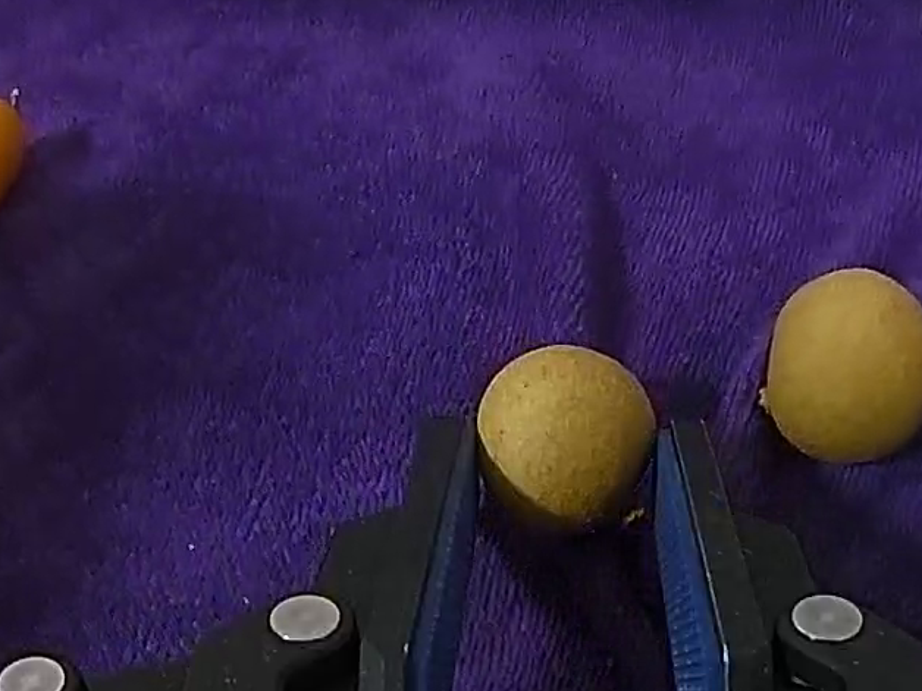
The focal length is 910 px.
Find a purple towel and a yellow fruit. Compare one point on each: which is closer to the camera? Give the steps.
Purple towel: pixel (364, 141), depth ≈ 19.1 cm
Yellow fruit: pixel (853, 354), depth ≈ 12.0 cm
Comparison: 12.0 < 19.1
Closer: yellow fruit
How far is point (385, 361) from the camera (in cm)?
15.2
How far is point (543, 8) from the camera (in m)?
0.206
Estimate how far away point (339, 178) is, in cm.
18.4
